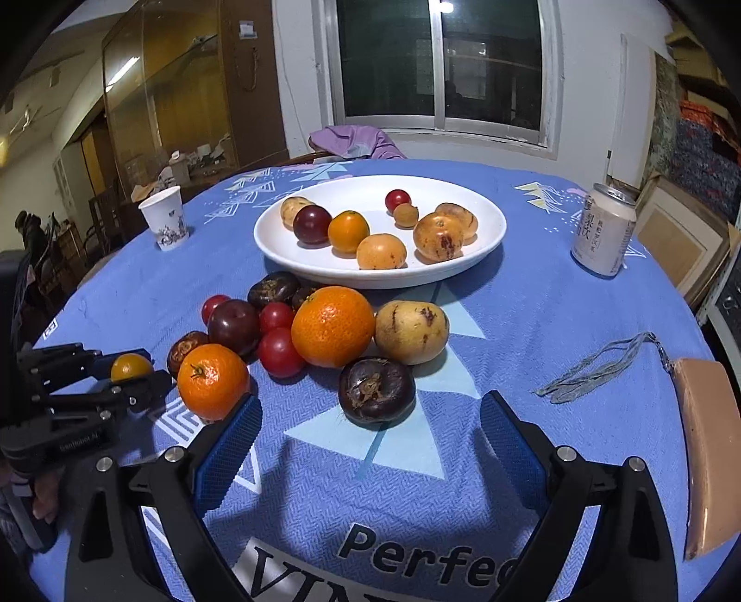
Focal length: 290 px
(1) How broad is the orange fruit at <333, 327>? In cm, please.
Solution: Around 4.5 centimetres.
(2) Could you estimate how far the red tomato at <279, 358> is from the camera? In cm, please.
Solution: Around 15.9 centimetres.
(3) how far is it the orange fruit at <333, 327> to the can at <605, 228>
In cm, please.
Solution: Around 27.4 centimetres.
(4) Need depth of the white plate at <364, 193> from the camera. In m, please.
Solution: Around 0.363 metres.
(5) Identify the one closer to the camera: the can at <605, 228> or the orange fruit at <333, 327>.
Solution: The orange fruit.
